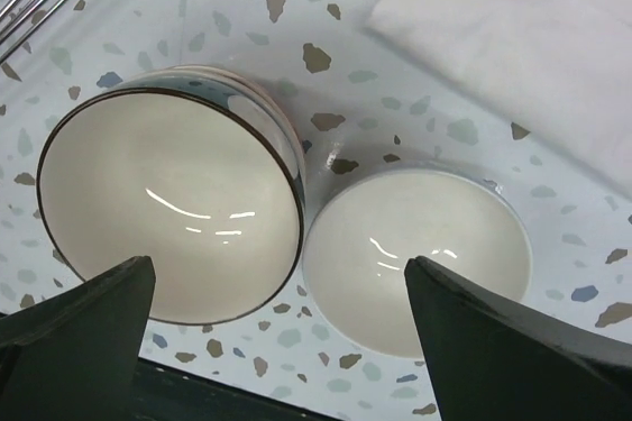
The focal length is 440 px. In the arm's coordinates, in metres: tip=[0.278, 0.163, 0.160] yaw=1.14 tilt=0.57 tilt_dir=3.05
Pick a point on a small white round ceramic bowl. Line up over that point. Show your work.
Small white round ceramic bowl: pixel (403, 213)
Going straight down, the gripper lands at: (295, 227)
Gap right in the picture ≈ 0.052 m
Gap up in the picture ≈ -0.033 m (measured in the arm's xy plane; from this camera angle, the point appears above the landing spot)
Picture right, in the arm's axes = (cos(yaw), sin(yaw)) = (cos(1.14), sin(1.14)) = (0.418, 0.909)
Picture up, in the arm's axes = (-sin(yaw), cos(yaw)) = (-0.909, 0.418)
Move = gap right * picture right + gap up * picture up = 0.052 * (0.418, 0.909) + (-0.033) * (-0.909, 0.418) = (0.052, 0.033) m
Target = tip + move = (0.278, 0.163) + (0.052, 0.033) = (0.330, 0.196) m
Length of the move = sqrt(0.052^2 + 0.033^2) = 0.062 m
Lined up before moving (within 0.02 m)? 0.062 >= 0.02, so no
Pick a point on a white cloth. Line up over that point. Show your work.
White cloth: pixel (521, 17)
Going straight down, the gripper lands at: (295, 227)
Gap right in the picture ≈ 0.095 m
Gap up in the picture ≈ 0.085 m
Picture right, in the arm's axes = (cos(yaw), sin(yaw)) = (cos(1.14), sin(1.14)) = (0.418, 0.909)
Picture up, in the arm's axes = (-sin(yaw), cos(yaw)) = (-0.909, 0.418)
Move = gap right * picture right + gap up * picture up = 0.095 * (0.418, 0.909) + 0.085 * (-0.909, 0.418) = (-0.038, 0.122) m
Target = tip + move = (0.278, 0.163) + (-0.038, 0.122) = (0.240, 0.285) m
Length of the move = sqrt((-0.038)^2 + 0.122^2) = 0.128 m
Lined up before moving (within 0.02 m)? 0.128 >= 0.02, so no
